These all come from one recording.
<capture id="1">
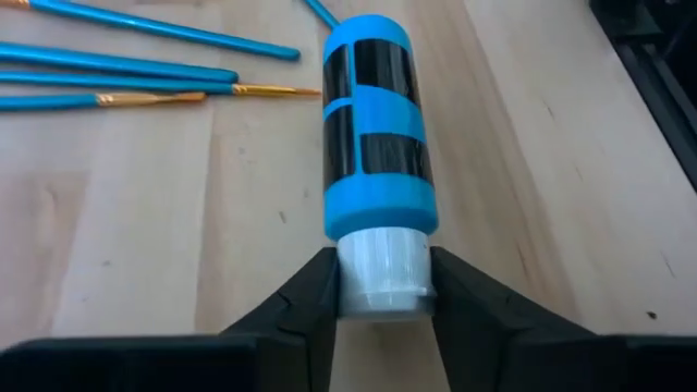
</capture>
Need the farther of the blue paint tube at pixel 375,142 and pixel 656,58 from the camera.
pixel 656,58

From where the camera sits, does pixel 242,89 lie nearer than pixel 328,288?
no

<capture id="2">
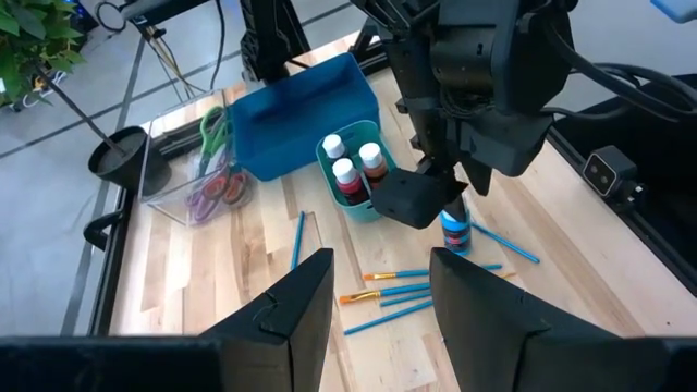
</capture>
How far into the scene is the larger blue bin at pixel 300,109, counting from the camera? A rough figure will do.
about 0.71 m

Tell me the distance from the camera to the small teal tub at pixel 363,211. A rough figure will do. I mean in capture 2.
about 0.48 m

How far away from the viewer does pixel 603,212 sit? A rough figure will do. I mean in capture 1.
about 0.13 m

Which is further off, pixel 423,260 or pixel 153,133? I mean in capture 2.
pixel 153,133

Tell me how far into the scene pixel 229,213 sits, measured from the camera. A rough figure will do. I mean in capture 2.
about 0.61 m

